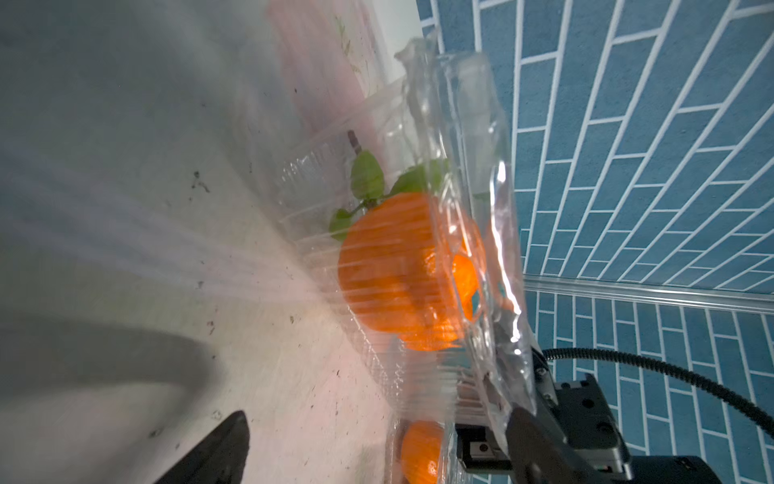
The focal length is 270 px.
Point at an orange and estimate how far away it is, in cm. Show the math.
Pixel: (423, 437)
Opposite edges: (401, 450), (439, 455)
Size in the image = √((439 − 401)² + (455 − 450)²) = 38 px
Physical size ≈ 3.9 cm
Depth = focal length × physical size / size in the image = 270 × 3.9 / 38 = 27.7 cm
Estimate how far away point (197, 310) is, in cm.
9.6
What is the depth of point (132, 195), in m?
0.08
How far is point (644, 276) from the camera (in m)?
0.62
